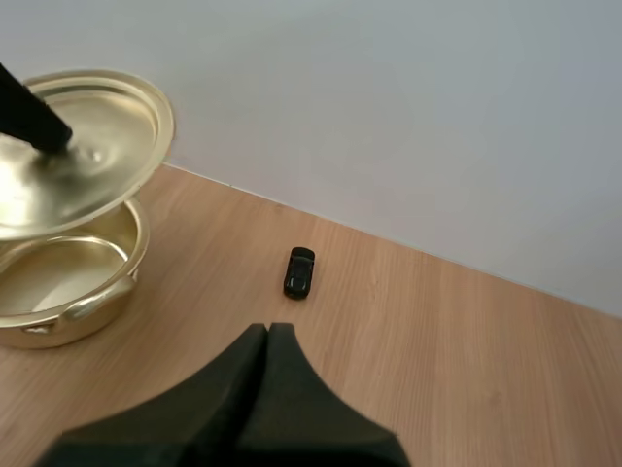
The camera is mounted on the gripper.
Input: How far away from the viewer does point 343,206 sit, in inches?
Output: 18.4
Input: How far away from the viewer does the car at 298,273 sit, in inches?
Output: 15.5
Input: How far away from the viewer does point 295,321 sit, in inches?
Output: 14.7
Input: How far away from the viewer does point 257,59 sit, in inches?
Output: 14.7
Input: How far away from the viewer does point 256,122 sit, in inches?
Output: 16.6
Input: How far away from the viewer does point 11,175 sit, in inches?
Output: 9.7
